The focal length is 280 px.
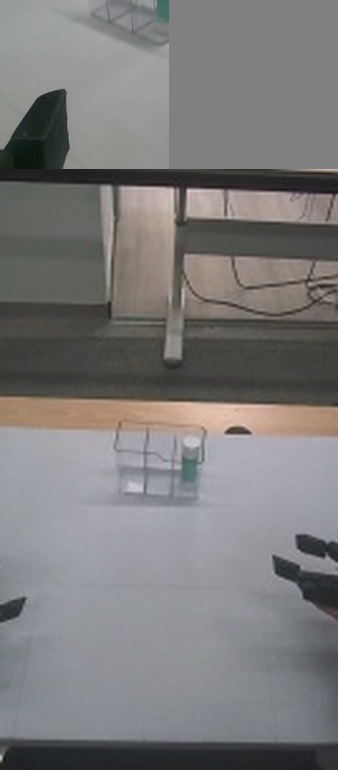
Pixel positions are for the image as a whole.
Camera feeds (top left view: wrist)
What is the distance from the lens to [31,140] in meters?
0.071

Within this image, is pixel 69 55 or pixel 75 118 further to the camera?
pixel 69 55

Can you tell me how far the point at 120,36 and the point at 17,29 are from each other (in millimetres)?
143

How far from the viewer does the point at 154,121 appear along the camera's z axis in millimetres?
219

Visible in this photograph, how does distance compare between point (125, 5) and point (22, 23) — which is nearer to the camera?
point (125, 5)

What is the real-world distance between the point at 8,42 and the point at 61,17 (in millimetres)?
80

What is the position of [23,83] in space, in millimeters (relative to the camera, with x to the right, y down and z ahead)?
(-61, -1, 288)

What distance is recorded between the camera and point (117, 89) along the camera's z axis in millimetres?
255

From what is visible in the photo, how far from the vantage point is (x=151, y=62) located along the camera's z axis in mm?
275

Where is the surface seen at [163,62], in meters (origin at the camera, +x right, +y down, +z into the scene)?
(0.079, -0.022, 0.272)

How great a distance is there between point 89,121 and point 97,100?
2.4 cm

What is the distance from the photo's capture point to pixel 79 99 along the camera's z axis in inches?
10.02

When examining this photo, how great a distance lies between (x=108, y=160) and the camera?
0.655 feet

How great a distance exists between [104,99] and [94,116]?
2.1cm

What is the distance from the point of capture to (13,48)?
0.342 metres

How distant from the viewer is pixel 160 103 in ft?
0.762

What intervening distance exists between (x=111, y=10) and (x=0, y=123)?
18.1 cm

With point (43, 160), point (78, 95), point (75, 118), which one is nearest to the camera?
point (43, 160)

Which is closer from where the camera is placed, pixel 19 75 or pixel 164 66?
pixel 164 66

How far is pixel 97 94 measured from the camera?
255 millimetres

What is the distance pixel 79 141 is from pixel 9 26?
0.235 meters

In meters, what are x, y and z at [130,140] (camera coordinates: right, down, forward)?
(0.036, 0.043, 0.210)

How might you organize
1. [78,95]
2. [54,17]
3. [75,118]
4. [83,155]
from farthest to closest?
1. [54,17]
2. [78,95]
3. [75,118]
4. [83,155]
